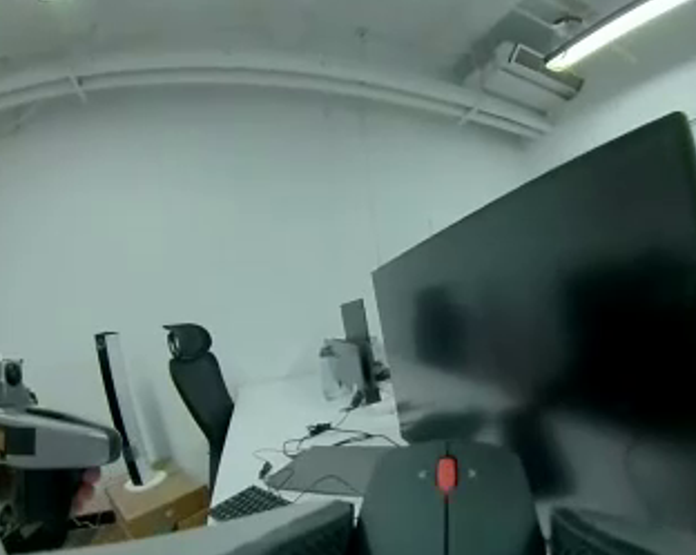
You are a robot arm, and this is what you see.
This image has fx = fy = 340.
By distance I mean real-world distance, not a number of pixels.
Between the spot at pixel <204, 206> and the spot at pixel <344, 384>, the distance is 1.62 metres.
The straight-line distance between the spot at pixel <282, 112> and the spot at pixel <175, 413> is 2.29 metres.
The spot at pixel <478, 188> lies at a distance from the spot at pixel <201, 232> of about 2.44 metres.
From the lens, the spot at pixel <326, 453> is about 0.86 metres away.
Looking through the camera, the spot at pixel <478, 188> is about 3.14 metres away.
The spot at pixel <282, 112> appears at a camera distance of 2.68 metres.
